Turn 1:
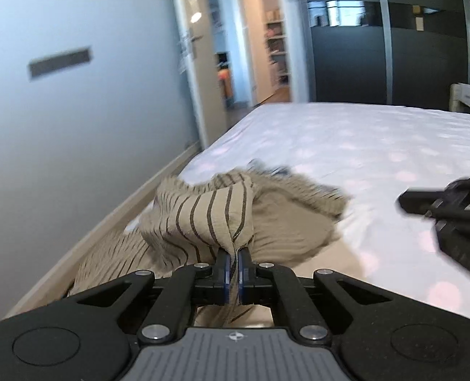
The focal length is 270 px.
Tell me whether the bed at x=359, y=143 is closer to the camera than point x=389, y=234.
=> No
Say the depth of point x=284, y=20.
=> It's roughly 83.0 inches from the lens.
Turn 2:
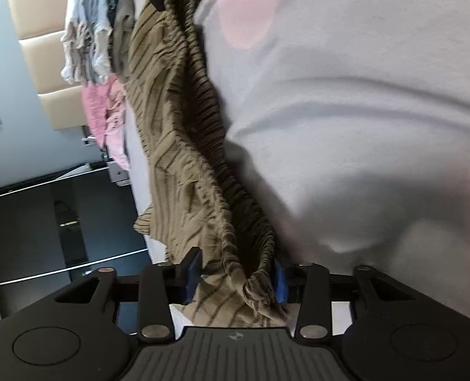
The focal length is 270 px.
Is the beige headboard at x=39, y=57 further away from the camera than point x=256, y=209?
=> Yes
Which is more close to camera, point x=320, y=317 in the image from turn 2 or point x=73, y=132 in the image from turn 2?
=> That would be point x=320, y=317 in the image from turn 2.
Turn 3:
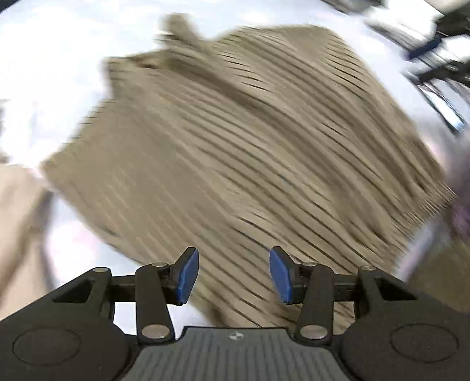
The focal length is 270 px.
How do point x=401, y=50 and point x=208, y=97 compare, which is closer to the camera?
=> Point x=208, y=97 sits closer.
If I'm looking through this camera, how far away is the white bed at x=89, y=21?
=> 19.1 inches, roughly.
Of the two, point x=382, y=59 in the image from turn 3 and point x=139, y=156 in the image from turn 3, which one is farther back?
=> Point x=382, y=59 in the image from turn 3 is farther.
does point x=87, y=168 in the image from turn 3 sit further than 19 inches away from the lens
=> No
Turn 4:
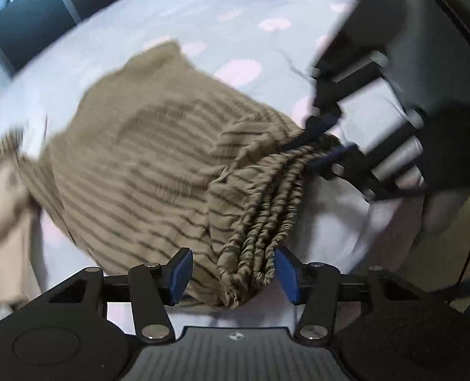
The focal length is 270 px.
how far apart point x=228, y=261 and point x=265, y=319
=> Best guess: 2.8 inches.
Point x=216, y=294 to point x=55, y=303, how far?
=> My estimate is 5.1 inches.
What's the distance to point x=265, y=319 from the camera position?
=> Its depth is about 7.2 inches.
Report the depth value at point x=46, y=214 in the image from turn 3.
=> About 10.1 inches from the camera.
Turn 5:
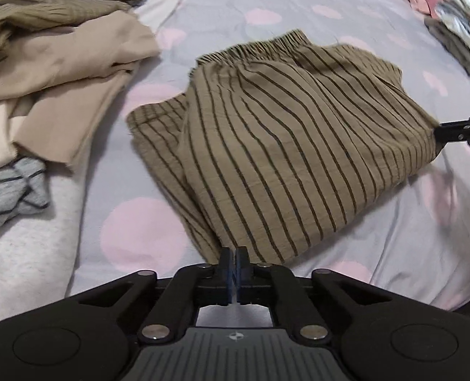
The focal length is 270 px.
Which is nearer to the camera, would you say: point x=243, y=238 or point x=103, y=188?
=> point x=243, y=238
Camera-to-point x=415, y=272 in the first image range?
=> Roughly 15.8 inches.
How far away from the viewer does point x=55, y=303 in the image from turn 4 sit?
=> I'd say 2.4 inches.
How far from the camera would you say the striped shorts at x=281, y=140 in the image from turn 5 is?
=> Its depth is about 7.6 inches.
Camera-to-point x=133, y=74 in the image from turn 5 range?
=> That's 11.1 inches.
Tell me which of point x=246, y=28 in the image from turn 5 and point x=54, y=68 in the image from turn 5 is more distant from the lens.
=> Point x=246, y=28 in the image from turn 5 is more distant.
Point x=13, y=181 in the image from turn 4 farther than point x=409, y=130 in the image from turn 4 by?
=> Around 5.9 inches deeper.
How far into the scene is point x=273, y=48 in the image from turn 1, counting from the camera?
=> Roughly 154.7 inches from the viewpoint.
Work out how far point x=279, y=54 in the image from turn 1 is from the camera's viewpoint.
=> Somewhere near 155.9 inches.
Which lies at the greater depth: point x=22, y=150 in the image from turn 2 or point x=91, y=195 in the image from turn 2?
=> Point x=91, y=195 in the image from turn 2 lies farther out.
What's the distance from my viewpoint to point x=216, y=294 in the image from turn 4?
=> Estimated at 7.0 inches.
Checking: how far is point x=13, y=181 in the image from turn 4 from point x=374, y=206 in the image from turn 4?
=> ~16.9 inches
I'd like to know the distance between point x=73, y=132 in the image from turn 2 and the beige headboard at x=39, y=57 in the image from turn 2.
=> It comes to 35.5 inches.
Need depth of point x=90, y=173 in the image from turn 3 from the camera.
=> About 10.6 inches.
